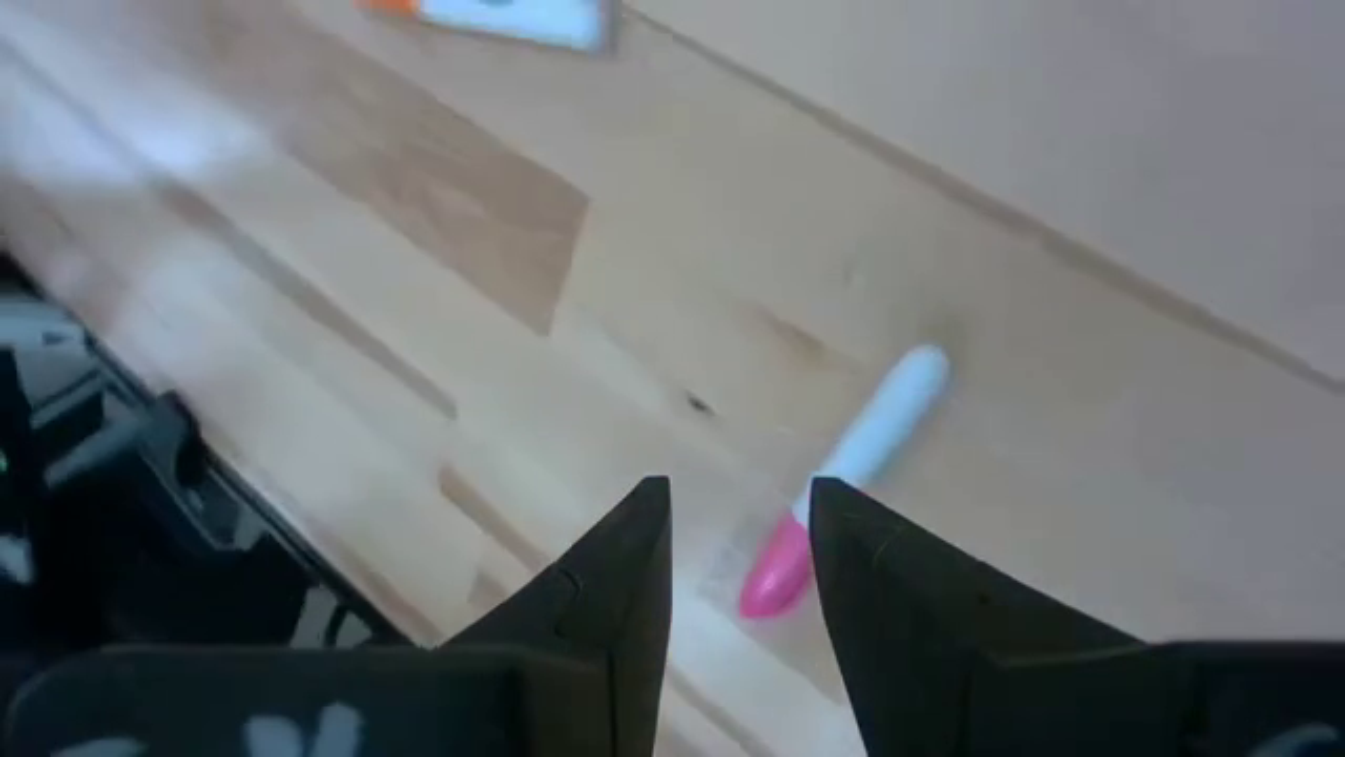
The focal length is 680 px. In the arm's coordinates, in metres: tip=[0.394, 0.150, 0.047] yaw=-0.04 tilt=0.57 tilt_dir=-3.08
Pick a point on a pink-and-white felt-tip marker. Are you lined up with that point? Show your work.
Pink-and-white felt-tip marker: pixel (913, 385)
Going straight down, the gripper lands at: (855, 382)
Gap right in the image ≈ 0.014 m
Gap up in the image ≈ 0.005 m
Image right, in the arm's axes = (cos(yaw), sin(yaw)) = (cos(-0.04), sin(-0.04)) = (0.999, -0.040)
Image up, in the arm's axes = (-sin(yaw), cos(yaw)) = (0.040, 0.999)
Move = gap right * image right + gap up * image up = 0.014 * (0.999, -0.040) + 0.005 * (0.040, 0.999) = (0.014, 0.004) m
Target = tip + move = (0.394, 0.150) + (0.014, 0.004) = (0.408, 0.154) m
Length of the move = sqrt(0.014^2 + 0.004^2) = 0.015 m
Lined up (within 0.02 m)? 0.015 < 0.02, so yes
